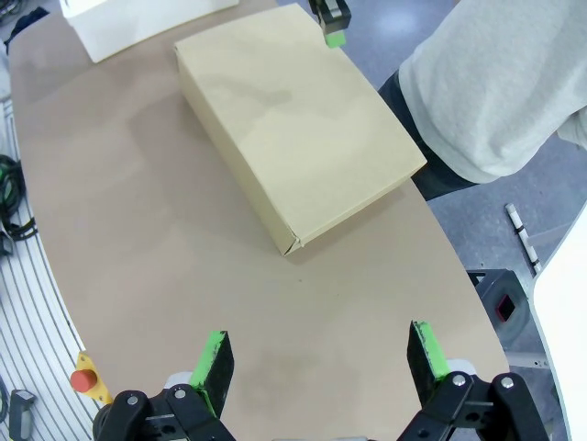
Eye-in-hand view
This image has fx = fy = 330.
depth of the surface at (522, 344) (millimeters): 1462
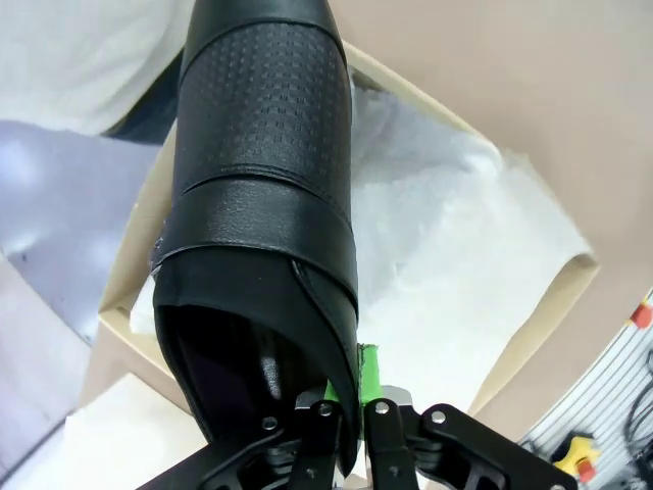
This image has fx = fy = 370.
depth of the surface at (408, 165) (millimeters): 283
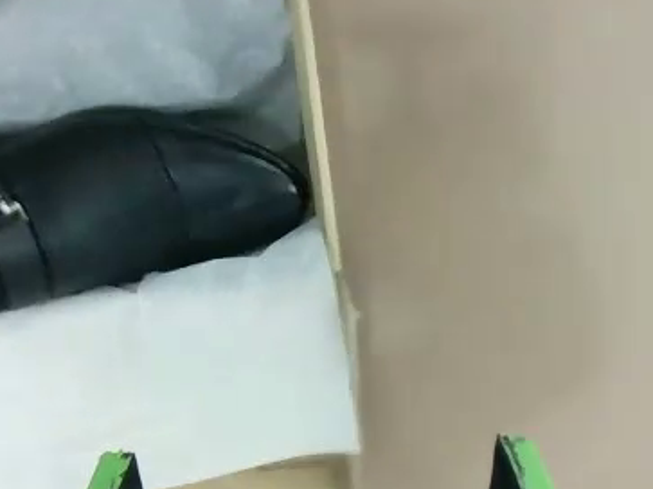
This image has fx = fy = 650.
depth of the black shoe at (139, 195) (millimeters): 319
